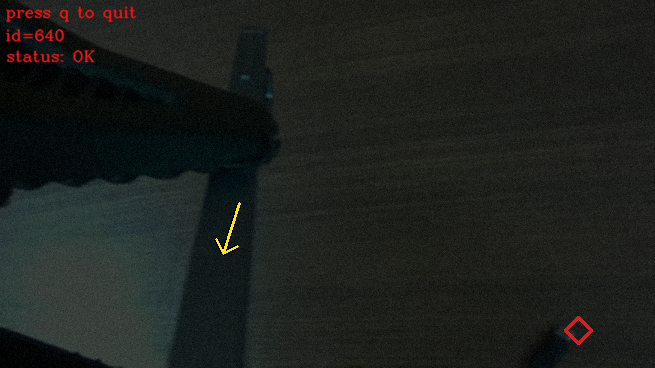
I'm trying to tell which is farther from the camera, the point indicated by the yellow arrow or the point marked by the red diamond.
point marked by the red diamond
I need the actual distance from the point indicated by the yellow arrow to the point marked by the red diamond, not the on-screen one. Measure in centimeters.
32.0
